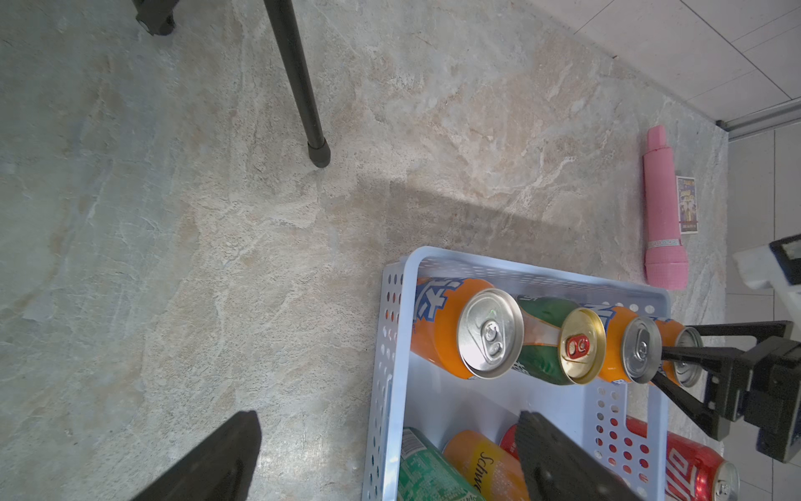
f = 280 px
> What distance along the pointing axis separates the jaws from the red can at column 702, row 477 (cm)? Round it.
About 11 centimeters.
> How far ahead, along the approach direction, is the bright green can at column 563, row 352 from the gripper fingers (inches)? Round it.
About 4 inches.
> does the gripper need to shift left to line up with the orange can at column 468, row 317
No.
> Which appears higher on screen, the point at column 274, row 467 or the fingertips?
The fingertips.
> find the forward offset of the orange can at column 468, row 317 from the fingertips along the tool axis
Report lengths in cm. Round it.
About 8 centimeters.
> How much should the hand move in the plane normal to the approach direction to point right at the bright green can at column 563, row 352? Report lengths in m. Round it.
Right: 0.13 meters; down: 0.06 meters.
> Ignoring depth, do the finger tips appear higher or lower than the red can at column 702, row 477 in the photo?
Higher.
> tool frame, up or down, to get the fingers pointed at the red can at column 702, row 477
Down.
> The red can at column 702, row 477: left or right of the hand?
Right.
